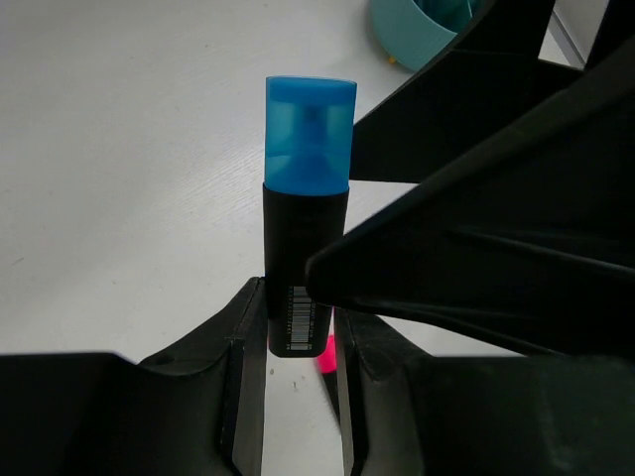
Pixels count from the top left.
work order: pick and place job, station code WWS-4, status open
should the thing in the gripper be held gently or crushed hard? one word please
gently
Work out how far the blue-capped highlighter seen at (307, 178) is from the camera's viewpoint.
11.7 centimetres.
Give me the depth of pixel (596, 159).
6.6 centimetres.
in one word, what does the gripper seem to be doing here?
grasping
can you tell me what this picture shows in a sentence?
black gripper fingers are around a black marker-like object with a see-through blue end, above a pale surface with a pink-tipped item and a teal container partly in view.
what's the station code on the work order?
the station code is WWS-4.
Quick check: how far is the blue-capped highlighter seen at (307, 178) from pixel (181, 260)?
29.6 centimetres.
